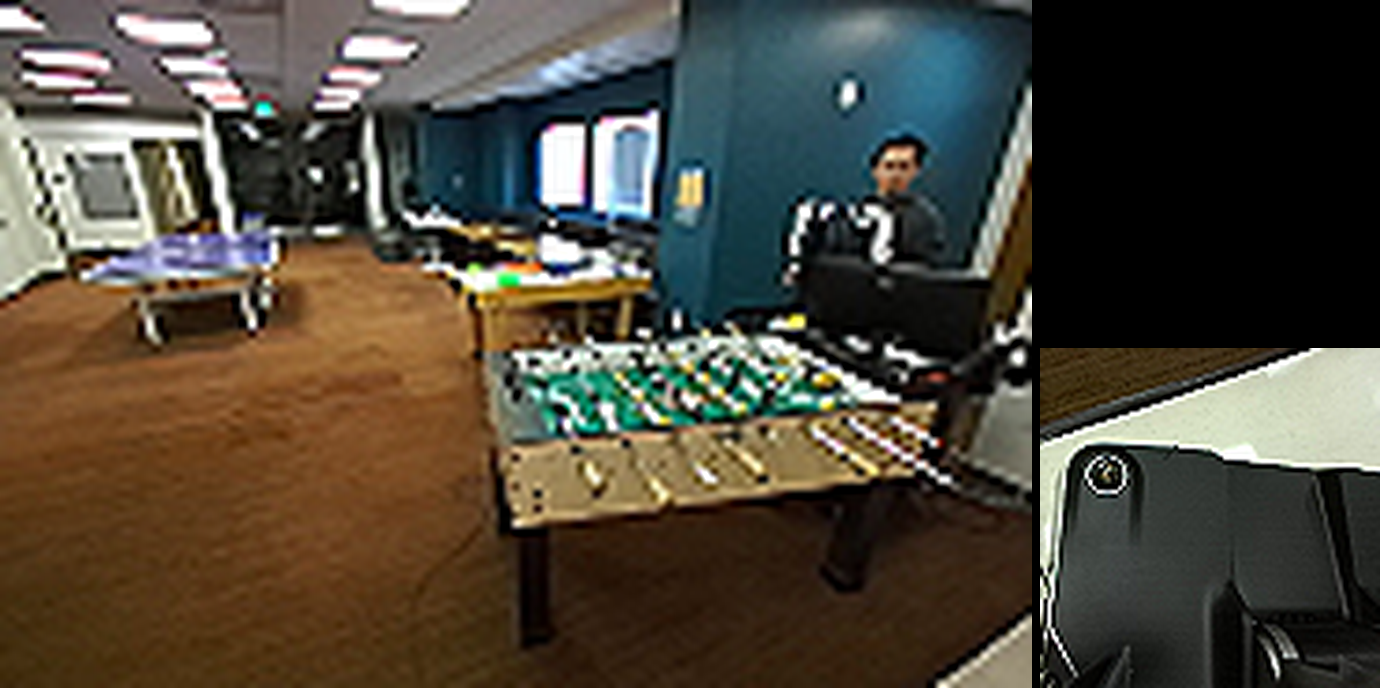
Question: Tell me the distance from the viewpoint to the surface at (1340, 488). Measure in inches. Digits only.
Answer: 22.0

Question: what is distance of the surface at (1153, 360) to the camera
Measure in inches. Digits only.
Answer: 31.5

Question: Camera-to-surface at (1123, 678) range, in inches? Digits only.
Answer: 4.9

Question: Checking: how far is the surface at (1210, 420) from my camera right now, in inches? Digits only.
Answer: 32.2

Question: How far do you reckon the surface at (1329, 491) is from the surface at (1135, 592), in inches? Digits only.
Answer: 14.1

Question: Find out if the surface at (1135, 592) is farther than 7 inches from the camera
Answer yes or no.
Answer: yes

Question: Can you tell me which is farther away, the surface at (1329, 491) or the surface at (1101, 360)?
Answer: surface at (1101, 360)

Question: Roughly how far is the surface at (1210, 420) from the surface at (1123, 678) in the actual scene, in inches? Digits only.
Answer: 29.7

